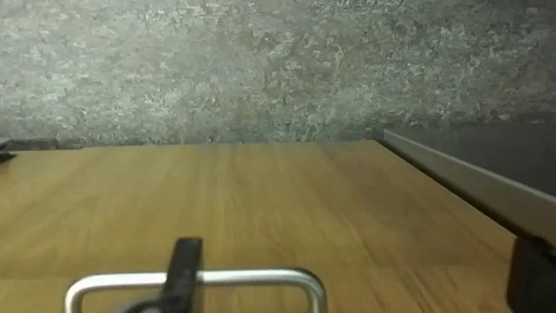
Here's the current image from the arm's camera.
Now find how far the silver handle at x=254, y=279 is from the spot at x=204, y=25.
77.5cm
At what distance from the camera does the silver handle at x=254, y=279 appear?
23.6cm
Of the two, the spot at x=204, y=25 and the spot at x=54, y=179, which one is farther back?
the spot at x=204, y=25
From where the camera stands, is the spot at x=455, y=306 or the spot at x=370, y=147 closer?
the spot at x=455, y=306
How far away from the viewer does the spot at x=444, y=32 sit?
98.3cm
